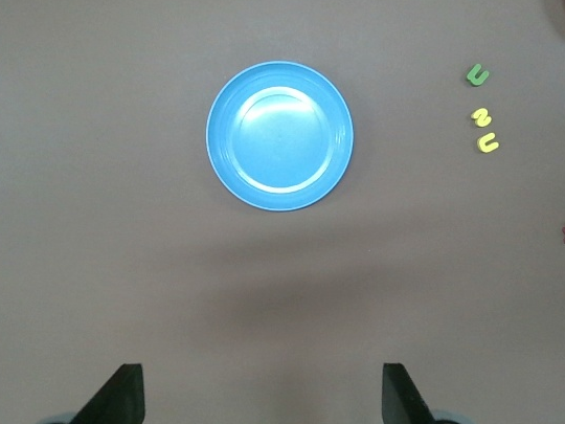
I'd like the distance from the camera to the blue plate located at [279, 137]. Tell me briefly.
Roughly 56.4 cm from the viewpoint.
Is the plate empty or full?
Empty
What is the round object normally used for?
Serving food
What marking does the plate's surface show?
It has a raised circular ring around its flat center.
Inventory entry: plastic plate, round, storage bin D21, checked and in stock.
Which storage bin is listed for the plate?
The plate is listed in storage bin D21.
